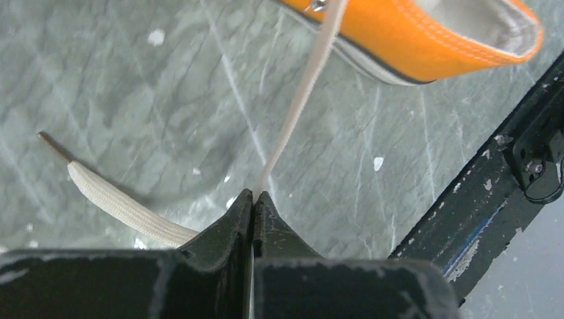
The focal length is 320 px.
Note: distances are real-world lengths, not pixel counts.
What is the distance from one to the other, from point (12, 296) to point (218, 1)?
152 mm

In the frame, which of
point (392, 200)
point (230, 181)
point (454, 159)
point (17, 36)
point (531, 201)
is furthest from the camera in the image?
point (531, 201)

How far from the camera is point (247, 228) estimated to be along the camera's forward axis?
3.85 inches

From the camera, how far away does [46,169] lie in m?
0.14

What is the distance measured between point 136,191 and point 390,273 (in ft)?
0.49

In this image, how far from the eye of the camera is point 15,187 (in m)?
0.13

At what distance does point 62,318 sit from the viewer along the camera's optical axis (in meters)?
0.03

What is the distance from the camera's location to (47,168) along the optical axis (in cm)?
13.7

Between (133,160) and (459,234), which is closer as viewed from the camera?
(133,160)

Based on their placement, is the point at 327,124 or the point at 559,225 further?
the point at 559,225

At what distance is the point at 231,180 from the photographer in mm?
178

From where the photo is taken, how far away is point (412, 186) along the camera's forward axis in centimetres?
24.7

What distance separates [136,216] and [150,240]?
18 millimetres

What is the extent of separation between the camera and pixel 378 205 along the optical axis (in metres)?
0.23

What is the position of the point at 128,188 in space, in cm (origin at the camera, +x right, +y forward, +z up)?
(-7.6, 15.5, -1.5)

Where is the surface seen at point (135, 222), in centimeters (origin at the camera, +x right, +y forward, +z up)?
(-7.4, 15.7, -3.2)

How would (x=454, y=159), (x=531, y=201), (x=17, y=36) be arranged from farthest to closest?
(x=531, y=201), (x=454, y=159), (x=17, y=36)

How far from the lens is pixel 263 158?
184 millimetres

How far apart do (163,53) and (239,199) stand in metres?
0.08

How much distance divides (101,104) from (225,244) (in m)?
0.10

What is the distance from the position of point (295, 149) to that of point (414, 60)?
0.08 meters

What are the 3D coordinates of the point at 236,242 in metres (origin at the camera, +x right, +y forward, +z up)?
(-0.012, 0.085, -0.022)

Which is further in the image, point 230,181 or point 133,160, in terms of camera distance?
point 230,181
